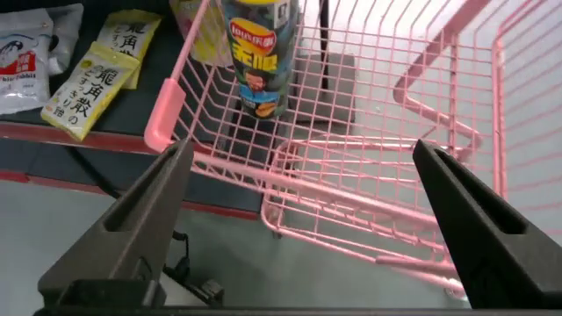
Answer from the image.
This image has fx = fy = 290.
Compute the depth of pixel x=31, y=205 in camera coordinates. A rough figure will do.
Answer:
1089 millimeters
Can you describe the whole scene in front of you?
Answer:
Your two dark gripper jaws reach in from the lower left and lower right, with a pink wire basket between and beyond them. A dark canister with a yellow and red logo is in the basket, near the top of the view. To the left, yellow and white packets lie on a dark surface with a reddish edge, above a grey floor.
How far back from the lens is pixel x=137, y=202? A rough figure will do.
Answer:
87 millimeters
Which would the camera see as farther away: pixel x=60, y=176 or the can near x=260, y=61?
Answer:
pixel x=60, y=176
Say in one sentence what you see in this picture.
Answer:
A pink wire basket holding a tall cylindrical snack canister sits between two dark gripper jaws, with small packets on a dark surface to the left.
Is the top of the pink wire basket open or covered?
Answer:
Open
